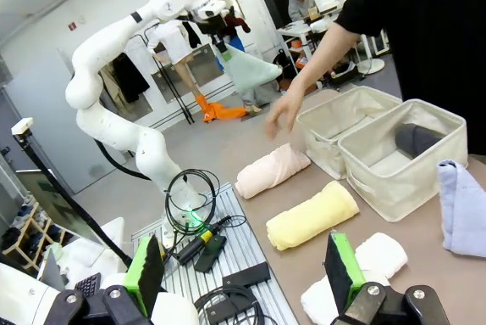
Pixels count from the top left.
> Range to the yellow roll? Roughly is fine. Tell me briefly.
From the lens, the yellow roll is about 0.69 m away.
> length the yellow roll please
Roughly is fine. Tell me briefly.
Measured along its longest side, the yellow roll is about 0.21 m.
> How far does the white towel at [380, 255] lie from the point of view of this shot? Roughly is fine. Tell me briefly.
The camera sees the white towel at [380, 255] at a depth of 0.52 m.
